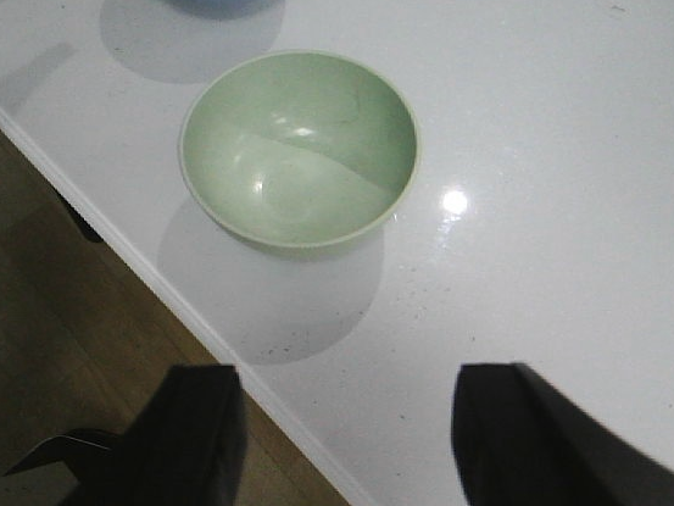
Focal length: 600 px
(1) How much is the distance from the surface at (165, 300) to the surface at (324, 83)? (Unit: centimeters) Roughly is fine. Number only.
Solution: 16
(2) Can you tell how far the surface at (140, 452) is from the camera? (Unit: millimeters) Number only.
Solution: 84
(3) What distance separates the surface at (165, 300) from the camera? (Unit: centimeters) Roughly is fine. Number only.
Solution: 36
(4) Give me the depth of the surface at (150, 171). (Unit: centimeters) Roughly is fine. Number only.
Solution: 39
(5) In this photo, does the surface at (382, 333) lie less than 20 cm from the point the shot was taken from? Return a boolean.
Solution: False
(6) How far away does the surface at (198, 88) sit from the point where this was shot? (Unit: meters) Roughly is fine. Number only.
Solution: 0.42
